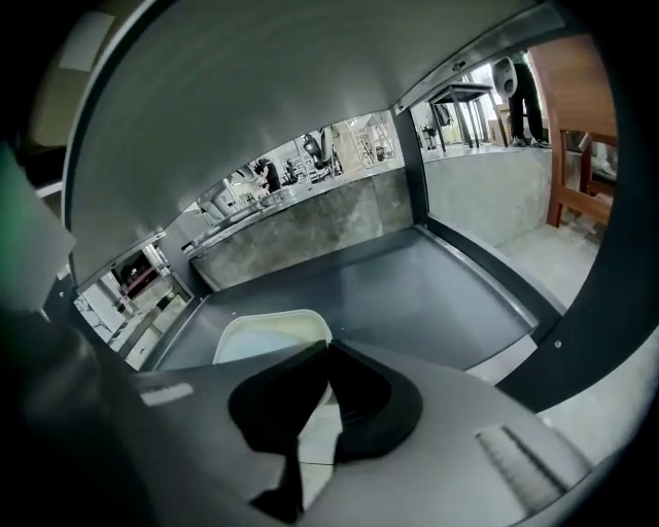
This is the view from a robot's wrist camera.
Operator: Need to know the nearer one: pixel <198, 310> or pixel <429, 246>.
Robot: pixel <429, 246>
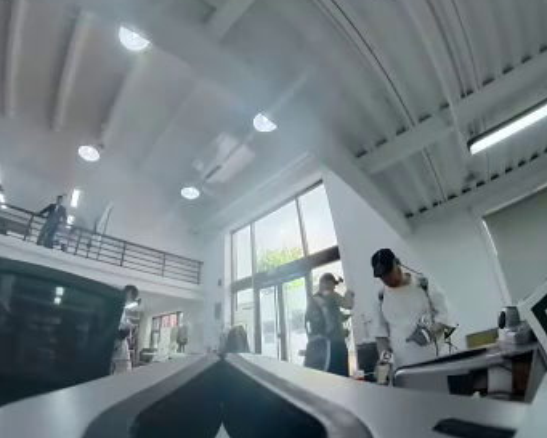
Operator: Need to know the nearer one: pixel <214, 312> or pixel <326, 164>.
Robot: pixel <326, 164>
